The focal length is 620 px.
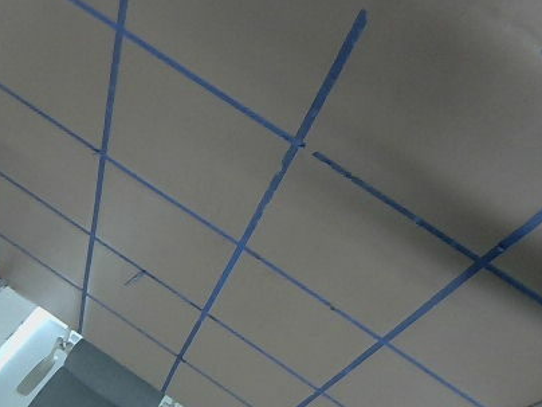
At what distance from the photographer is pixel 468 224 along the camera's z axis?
66.2cm

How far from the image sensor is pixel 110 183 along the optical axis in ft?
3.047

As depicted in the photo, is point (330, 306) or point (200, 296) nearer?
point (330, 306)

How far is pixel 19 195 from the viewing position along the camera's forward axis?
1.092 m

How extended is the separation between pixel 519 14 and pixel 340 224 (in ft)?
1.093

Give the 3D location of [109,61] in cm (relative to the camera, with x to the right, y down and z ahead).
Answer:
(-19.5, -17.2, 74.9)

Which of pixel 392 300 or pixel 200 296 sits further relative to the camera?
pixel 200 296

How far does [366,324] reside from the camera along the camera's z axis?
86.9cm

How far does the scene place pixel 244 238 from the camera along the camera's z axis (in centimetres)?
86.8

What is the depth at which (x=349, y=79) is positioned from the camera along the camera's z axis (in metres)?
0.610

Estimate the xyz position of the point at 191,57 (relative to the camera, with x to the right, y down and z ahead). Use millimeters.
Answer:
(-88, -161, 685)

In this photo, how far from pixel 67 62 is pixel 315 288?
1.460 feet

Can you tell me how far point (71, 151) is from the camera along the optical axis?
0.918m

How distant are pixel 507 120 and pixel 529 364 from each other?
35.3 cm

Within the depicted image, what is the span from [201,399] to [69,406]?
1058 millimetres

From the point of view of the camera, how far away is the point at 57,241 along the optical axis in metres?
1.148

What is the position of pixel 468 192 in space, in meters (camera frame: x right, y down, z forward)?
(0.198, -0.011, 0.634)

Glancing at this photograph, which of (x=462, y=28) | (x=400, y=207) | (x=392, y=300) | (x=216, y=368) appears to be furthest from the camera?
(x=216, y=368)

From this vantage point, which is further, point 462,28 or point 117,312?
point 117,312

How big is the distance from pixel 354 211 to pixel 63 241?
629 mm

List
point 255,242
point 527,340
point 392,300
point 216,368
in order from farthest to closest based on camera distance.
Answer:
1. point 216,368
2. point 255,242
3. point 392,300
4. point 527,340

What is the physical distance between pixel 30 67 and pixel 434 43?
1.782 ft

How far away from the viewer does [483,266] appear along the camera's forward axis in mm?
692
